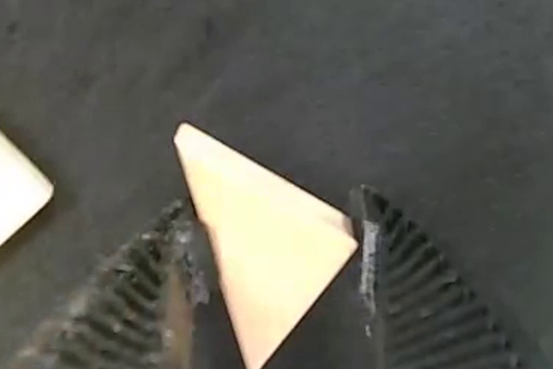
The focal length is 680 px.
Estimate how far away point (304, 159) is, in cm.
14.8
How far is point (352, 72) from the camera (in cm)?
14.9
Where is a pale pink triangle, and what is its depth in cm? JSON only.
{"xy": [270, 240], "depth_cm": 13.2}
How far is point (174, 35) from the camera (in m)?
0.136
